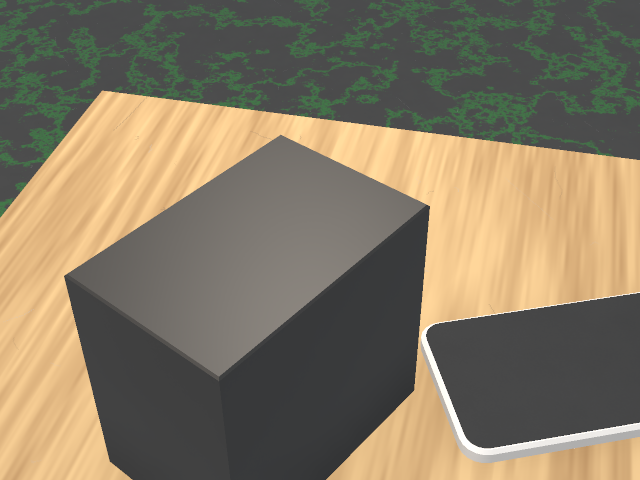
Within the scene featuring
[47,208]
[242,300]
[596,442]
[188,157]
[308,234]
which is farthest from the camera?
[188,157]

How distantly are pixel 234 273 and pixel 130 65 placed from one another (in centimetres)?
176.8

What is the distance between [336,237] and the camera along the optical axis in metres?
0.318

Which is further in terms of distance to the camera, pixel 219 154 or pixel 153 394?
pixel 219 154

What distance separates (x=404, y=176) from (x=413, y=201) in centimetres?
18.0

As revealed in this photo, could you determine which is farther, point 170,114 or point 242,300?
point 170,114

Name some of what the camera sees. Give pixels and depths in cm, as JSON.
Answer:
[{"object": "box", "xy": [255, 322], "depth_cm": 28.7}]

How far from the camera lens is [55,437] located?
378mm

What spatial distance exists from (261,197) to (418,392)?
0.117 metres

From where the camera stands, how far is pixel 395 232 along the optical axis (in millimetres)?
320

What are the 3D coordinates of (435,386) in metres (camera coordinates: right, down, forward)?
(0.048, 0.061, 0.394)

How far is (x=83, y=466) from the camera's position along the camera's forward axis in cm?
36.8

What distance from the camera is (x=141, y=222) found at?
48.2 cm

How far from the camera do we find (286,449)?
12.73 inches

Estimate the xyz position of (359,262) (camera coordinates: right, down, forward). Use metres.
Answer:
(0.013, 0.007, 0.308)

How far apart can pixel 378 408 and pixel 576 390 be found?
82mm

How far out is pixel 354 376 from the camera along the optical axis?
0.342 metres

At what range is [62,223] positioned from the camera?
18.97 inches
